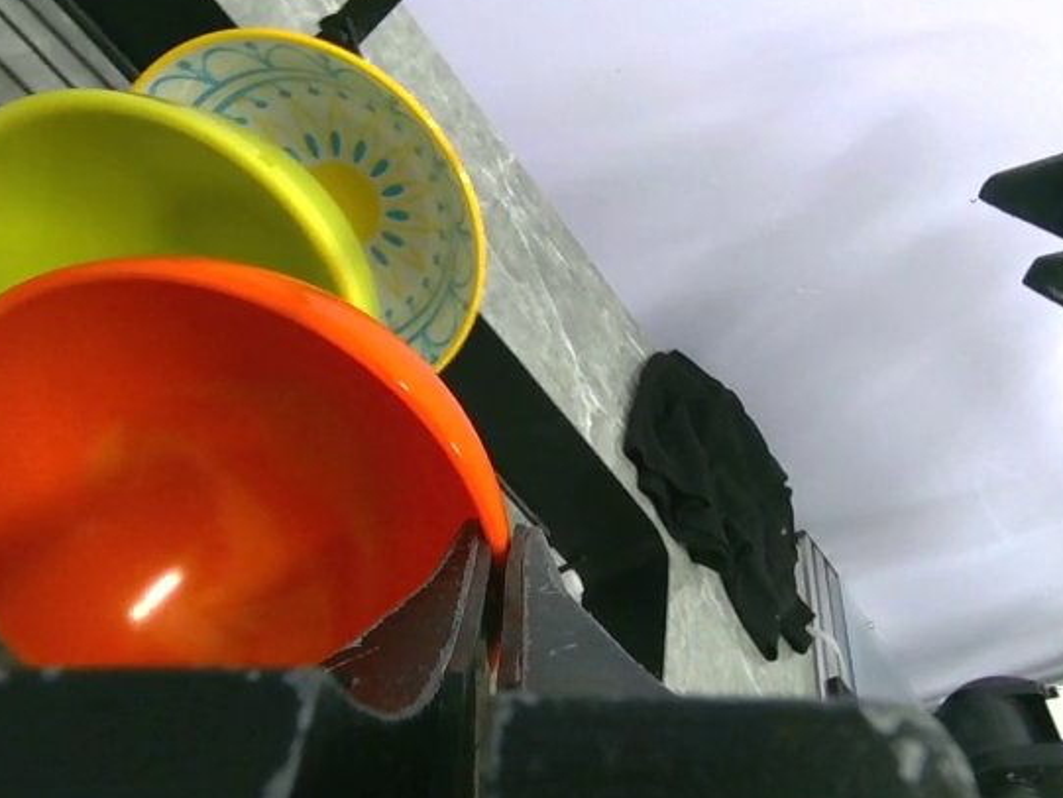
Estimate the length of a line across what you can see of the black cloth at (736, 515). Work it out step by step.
Real size ≈ 25.2 cm
Endpoints: (642, 370), (807, 624)
Size in the image = √((807 - 642)² + (624 - 370)²) = 303 px
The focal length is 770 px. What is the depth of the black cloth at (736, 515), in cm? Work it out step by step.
Depth = focal length × real size / size in the image = 770 × 25.2 / 303 = 64.0 cm
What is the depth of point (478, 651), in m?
0.09
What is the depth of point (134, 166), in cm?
18.4
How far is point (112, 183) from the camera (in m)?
0.19
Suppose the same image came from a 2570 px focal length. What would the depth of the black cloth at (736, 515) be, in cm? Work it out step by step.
Depth = focal length × real size / size in the image = 2570 × 25.2 / 303 = 213.7 cm
